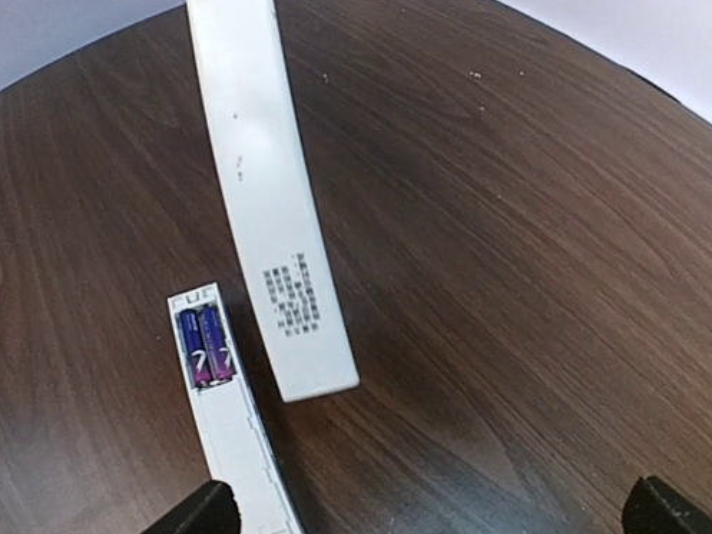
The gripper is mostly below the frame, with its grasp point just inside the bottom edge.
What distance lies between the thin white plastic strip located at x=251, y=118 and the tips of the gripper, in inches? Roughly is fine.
approx. 5in
